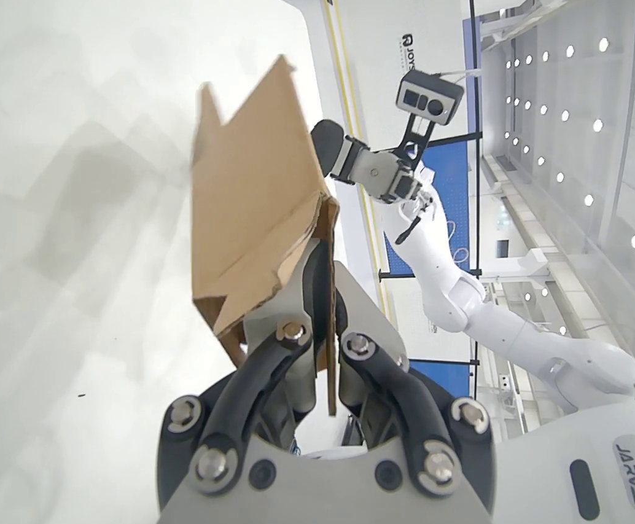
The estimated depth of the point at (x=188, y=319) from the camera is 0.30 m.
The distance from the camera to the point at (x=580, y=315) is 4.11 m.
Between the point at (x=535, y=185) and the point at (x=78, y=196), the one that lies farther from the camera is the point at (x=535, y=185).
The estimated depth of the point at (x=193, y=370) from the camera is 0.30 m.
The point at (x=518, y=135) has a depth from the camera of 5.62 m.
